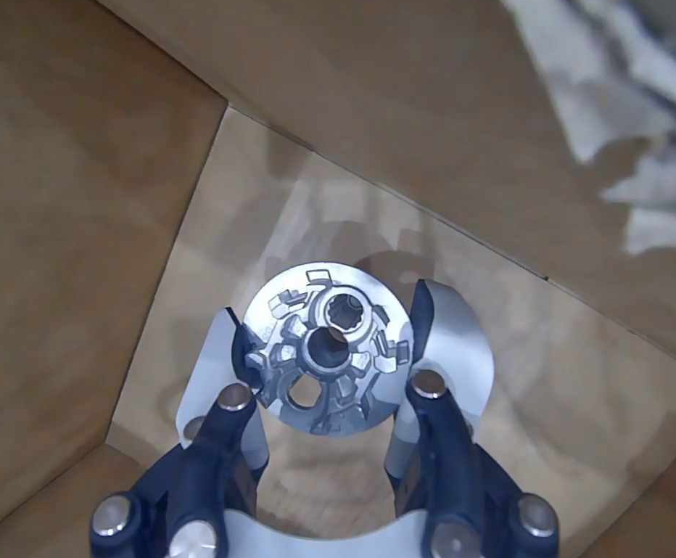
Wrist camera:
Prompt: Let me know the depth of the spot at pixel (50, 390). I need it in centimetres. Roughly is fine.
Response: 15

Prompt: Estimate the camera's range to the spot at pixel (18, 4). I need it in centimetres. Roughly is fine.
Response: 7

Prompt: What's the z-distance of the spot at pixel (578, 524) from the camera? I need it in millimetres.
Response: 181

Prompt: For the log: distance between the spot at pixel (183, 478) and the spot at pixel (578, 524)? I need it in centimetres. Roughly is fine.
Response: 22

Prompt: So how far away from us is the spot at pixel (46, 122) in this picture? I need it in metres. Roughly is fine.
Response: 0.09

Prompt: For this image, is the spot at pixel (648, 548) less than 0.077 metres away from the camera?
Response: No

